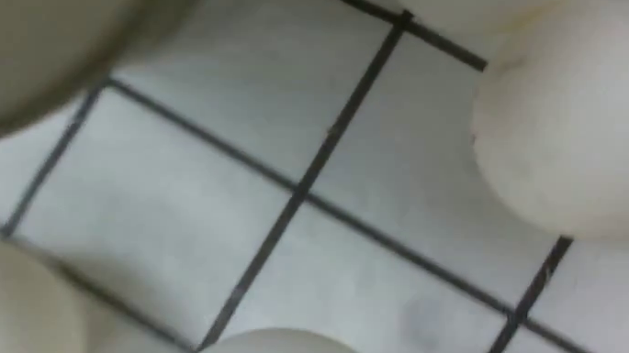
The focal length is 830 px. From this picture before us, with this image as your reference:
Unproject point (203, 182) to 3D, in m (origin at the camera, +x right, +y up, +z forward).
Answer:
(-0.022, -0.001, 0.167)

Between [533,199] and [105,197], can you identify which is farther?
[105,197]

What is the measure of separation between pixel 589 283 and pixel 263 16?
8.3cm

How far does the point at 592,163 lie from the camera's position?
13.2 centimetres

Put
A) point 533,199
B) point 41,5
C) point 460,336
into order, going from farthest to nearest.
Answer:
1. point 460,336
2. point 533,199
3. point 41,5

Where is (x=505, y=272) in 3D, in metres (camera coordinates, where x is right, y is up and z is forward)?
(0.037, -0.019, 0.162)

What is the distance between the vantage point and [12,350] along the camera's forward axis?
0.436 feet

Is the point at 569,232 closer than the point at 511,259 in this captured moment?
Yes

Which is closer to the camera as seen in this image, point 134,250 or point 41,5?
point 41,5

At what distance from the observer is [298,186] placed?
0.167 meters

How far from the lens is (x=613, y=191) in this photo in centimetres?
13.4

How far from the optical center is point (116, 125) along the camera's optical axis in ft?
0.558

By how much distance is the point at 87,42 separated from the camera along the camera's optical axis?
0.258 feet

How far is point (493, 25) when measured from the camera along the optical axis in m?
0.151

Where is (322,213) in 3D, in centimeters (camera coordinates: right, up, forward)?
(0.2, -0.7, 16.6)

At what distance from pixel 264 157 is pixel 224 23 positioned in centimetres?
2.9

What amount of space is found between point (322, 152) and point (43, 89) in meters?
0.093

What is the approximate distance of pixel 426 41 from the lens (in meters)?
0.169

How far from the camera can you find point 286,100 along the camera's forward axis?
6.65 inches

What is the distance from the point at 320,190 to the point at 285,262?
0.016m

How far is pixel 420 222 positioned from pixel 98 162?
0.066 metres

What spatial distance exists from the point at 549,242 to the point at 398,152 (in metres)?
0.033

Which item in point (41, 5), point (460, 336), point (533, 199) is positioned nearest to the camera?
point (41, 5)
